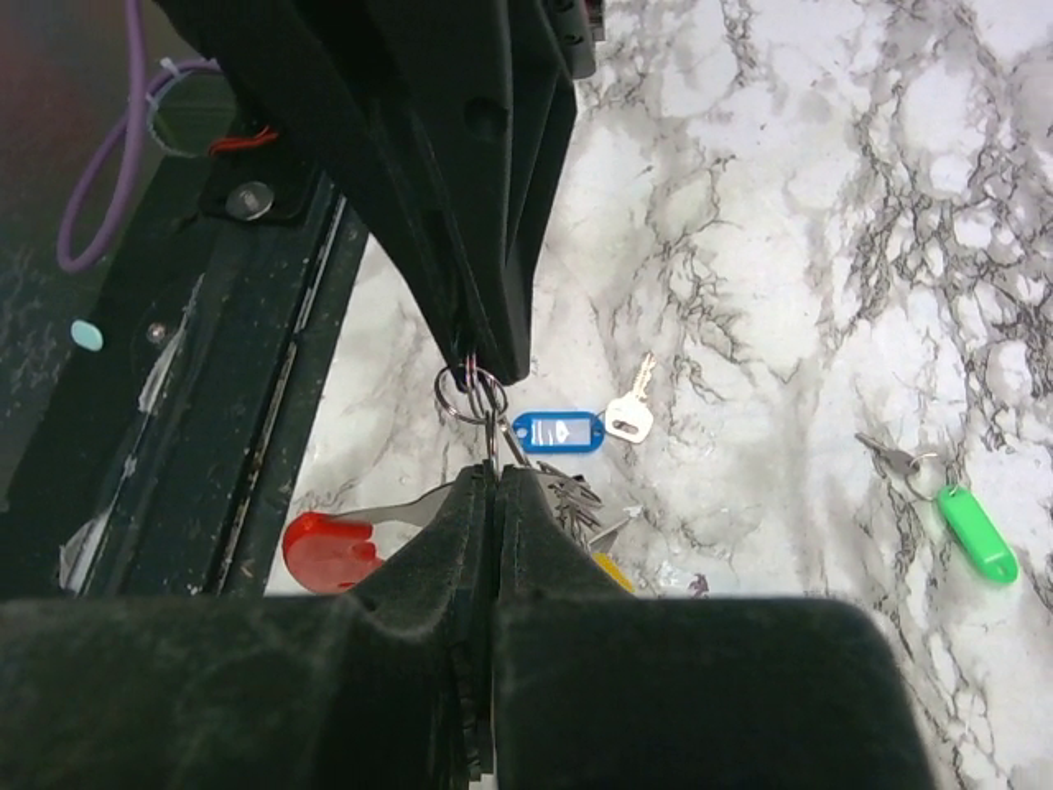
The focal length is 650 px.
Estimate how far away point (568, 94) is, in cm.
16.7
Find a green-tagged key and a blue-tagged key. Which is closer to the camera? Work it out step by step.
Green-tagged key: at (989, 550), depth ~ 29.5 cm
Blue-tagged key: at (543, 432), depth ~ 33.7 cm
Depths: 29.5 < 33.7
Closer: green-tagged key
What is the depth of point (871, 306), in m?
0.357
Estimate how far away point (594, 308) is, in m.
0.368
